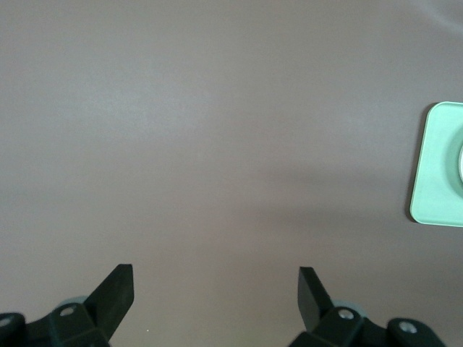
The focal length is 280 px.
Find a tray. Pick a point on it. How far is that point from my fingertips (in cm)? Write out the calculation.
Where the fingertips would meet: at (216, 282), depth ~ 16.4 cm
Tray: at (434, 167), depth ~ 60.5 cm
Ahead = object depth - fingertip depth = 60.5 - 16.4 = 44.1 cm
Right of the fingertips ~ 44.8 cm
Down from the fingertips ~ -8.2 cm
Distance = sqrt(ahead**2 + right**2 + down**2) = sqrt(44.1**2 + 44.8**2 + (-8.2)**2) = 63.4 cm
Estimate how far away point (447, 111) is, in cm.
58.9
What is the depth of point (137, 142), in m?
0.593
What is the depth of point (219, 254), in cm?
62.9
